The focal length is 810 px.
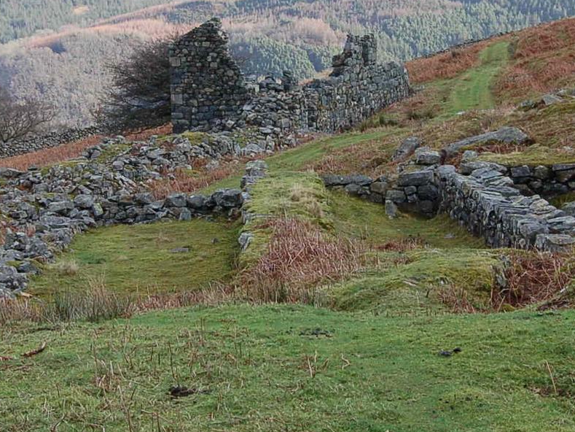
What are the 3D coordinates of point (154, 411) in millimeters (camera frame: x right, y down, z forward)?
(-834, 1210, 5217)

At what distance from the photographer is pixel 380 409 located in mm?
5241

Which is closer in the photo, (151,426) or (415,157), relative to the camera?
(151,426)

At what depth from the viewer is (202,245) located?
45.4ft

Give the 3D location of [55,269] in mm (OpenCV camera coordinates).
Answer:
(-3463, 780, 12180)

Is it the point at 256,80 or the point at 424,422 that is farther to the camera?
the point at 256,80

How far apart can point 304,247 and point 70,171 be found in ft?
45.0

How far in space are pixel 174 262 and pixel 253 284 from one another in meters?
3.70

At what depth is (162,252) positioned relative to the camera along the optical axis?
535 inches

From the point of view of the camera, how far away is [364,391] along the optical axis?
216 inches

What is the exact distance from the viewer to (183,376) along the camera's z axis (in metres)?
5.83

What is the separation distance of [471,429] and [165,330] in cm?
299

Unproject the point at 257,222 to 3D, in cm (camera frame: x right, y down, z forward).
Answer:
(-48, 9, 1307)

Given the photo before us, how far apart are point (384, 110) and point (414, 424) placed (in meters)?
29.9

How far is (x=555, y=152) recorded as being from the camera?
1498cm

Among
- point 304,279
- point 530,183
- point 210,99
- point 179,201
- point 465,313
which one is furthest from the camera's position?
point 210,99

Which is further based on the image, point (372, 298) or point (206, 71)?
point (206, 71)

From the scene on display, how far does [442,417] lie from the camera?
512 centimetres

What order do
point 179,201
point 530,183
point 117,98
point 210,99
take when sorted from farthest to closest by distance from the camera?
point 117,98
point 210,99
point 179,201
point 530,183

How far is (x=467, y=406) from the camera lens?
524 centimetres

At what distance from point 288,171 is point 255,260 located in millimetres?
7872

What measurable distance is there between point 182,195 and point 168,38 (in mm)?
47561

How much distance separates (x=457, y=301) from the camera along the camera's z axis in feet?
26.4
